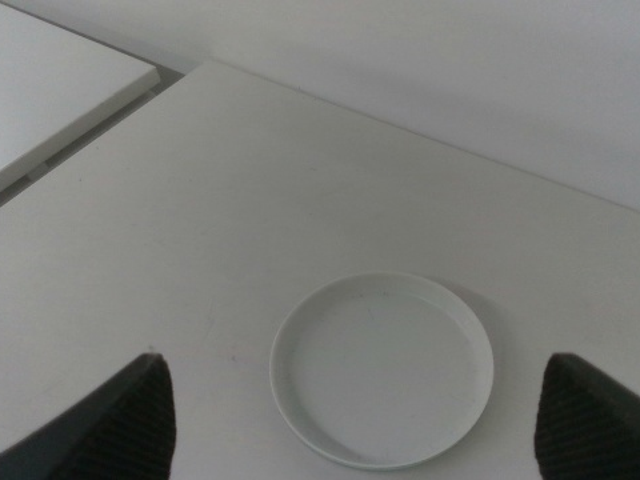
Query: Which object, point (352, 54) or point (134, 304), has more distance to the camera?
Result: point (352, 54)
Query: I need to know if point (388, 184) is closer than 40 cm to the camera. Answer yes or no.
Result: no
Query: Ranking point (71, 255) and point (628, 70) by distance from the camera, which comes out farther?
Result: point (71, 255)
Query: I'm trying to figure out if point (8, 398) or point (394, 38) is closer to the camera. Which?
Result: point (8, 398)
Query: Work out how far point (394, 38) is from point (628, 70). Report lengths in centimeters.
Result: 24.1 cm
